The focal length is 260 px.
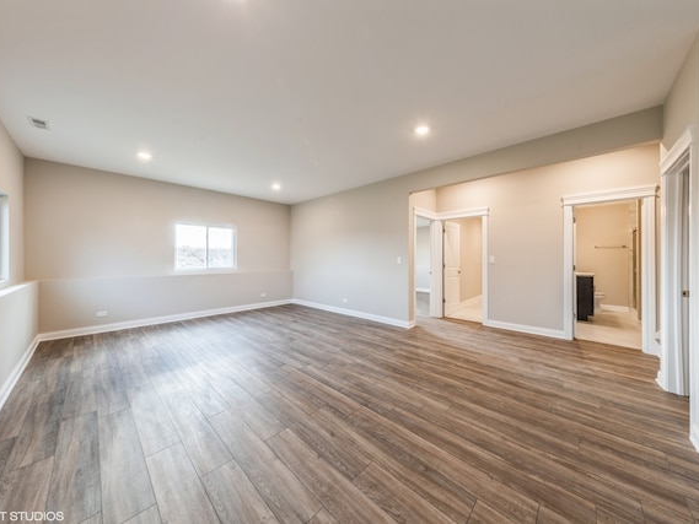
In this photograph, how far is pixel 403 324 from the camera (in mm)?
4661

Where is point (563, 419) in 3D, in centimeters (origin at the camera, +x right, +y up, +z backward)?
(170, -124, -200)

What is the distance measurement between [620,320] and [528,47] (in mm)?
5655

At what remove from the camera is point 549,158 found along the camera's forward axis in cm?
301

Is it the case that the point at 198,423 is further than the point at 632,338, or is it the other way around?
the point at 632,338

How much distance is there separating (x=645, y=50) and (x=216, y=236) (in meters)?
6.71

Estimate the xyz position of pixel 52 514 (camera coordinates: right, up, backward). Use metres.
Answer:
(-1.47, -1.25, -1.35)

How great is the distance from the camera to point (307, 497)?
4.61 ft

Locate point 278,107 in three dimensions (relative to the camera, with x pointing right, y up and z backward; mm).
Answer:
(-690, 1522, -2593)

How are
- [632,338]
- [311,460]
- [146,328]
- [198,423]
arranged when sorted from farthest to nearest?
1. [146,328]
2. [632,338]
3. [198,423]
4. [311,460]

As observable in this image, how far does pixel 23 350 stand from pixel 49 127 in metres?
2.64

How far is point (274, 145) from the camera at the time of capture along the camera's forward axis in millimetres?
3466

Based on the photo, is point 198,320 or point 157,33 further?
point 198,320

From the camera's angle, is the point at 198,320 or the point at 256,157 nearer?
the point at 256,157

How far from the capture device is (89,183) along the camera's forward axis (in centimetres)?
449

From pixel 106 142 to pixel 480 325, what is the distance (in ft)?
20.5

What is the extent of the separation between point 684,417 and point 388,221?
13.2 ft

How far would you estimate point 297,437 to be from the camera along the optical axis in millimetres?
1887

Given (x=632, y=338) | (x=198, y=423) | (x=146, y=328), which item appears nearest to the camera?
(x=198, y=423)

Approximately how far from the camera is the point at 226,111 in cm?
268

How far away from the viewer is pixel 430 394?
7.91 feet

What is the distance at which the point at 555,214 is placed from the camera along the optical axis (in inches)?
155

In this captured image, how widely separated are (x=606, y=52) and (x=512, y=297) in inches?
135
